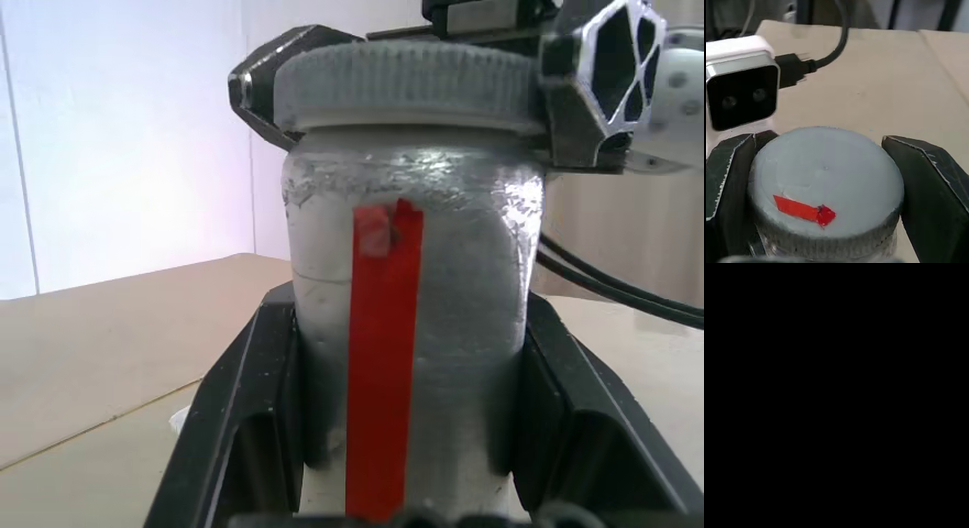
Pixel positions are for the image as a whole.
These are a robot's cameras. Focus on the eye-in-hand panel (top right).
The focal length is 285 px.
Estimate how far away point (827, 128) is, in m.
0.100
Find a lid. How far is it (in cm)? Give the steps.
Location: (825, 188)
Edges: (748, 192), (902, 192)
Span in pixels = 902 - 748 = 154 px
True span ≈ 4.2 cm
Distance from the camera = focal length · true span / span in pixels = 285 · 4.2 / 154 = 7.8 cm
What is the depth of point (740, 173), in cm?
7.7
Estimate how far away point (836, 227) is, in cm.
6.8
